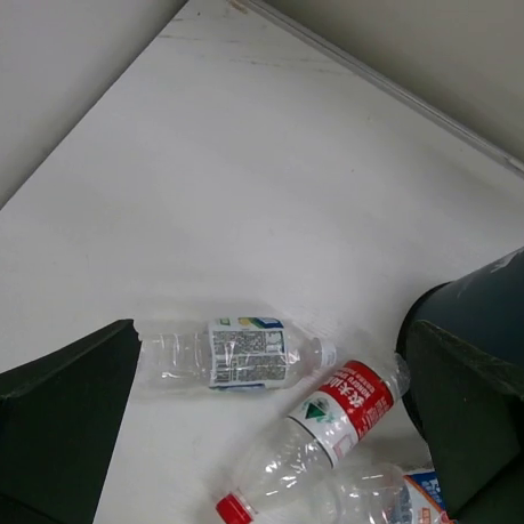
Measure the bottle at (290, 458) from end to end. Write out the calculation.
Physical size: about 24.3 cm
Edge pixels: (222, 518), (400, 362)
Apparent size = sqrt((400 - 222)^2 + (518 - 362)^2) = 237 px
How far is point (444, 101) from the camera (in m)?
0.68
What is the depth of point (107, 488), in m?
0.40
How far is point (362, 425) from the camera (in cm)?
42.5
